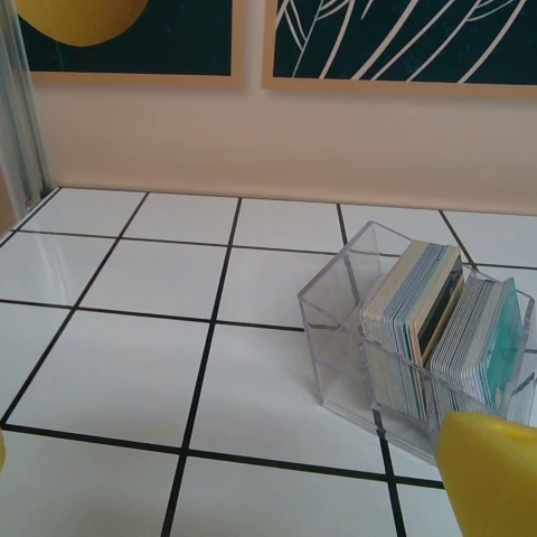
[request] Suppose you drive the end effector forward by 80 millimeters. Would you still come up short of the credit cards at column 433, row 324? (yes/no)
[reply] Yes.
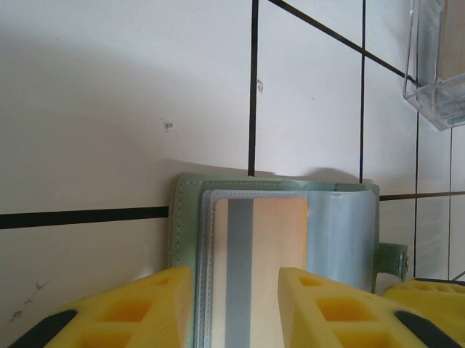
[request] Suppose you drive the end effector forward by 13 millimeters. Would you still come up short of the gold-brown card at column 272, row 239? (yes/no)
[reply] Yes.
